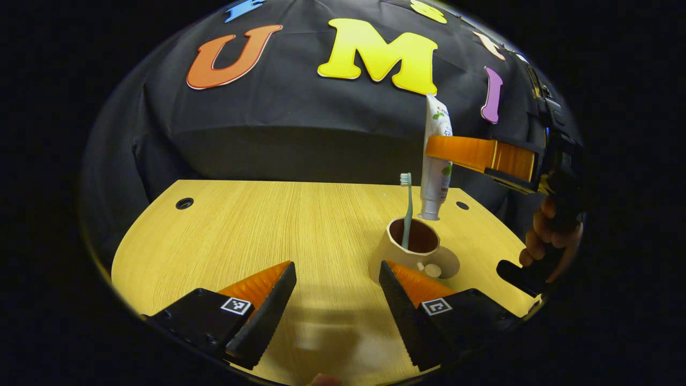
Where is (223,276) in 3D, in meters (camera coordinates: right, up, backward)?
(-0.181, -0.140, -0.189)

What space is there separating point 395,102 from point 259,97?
1.171ft

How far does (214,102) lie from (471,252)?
2.573 ft

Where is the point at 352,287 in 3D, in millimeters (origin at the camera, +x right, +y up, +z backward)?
(16, -153, -220)

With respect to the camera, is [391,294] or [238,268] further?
[238,268]

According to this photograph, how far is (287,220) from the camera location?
33.8 cm

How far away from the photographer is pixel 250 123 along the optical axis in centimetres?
35.5

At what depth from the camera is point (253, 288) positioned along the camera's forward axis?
0.305 ft

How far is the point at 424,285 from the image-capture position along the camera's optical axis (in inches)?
3.91

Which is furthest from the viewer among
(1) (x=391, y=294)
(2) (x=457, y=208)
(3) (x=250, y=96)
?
(2) (x=457, y=208)

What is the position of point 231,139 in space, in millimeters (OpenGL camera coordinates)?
(-297, 175, -368)

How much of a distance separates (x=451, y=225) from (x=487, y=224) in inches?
7.48

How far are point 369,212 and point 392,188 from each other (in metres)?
0.167

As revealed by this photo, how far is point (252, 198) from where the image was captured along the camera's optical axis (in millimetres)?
381

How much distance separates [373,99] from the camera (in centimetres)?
37.4

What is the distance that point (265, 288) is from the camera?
97 mm

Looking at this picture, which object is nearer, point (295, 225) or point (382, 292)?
point (382, 292)

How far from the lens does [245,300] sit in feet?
0.253

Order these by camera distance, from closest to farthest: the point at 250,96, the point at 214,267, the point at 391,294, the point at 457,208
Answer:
the point at 391,294, the point at 214,267, the point at 250,96, the point at 457,208

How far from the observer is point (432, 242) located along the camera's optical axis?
0.199 metres

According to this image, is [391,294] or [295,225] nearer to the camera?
[391,294]

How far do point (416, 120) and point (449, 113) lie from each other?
0.136m

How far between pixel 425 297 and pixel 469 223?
45.3 centimetres
